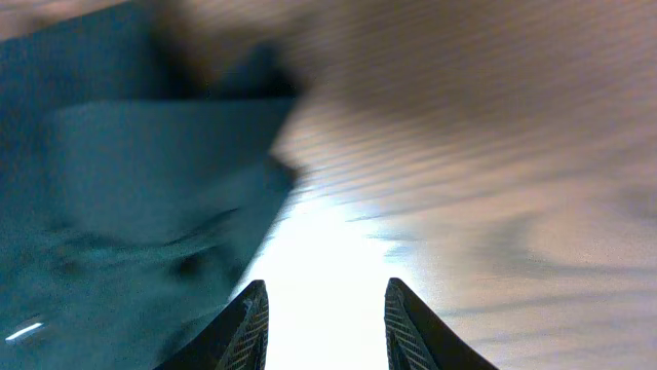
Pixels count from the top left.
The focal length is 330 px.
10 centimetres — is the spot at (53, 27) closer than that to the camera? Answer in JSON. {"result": false}
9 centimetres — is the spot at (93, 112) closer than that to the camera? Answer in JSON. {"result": false}
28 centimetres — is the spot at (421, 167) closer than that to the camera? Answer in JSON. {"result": true}
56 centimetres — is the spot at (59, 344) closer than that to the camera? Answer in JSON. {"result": true}
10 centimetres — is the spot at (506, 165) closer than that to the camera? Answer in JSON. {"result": false}
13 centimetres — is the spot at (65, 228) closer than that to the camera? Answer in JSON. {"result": false}
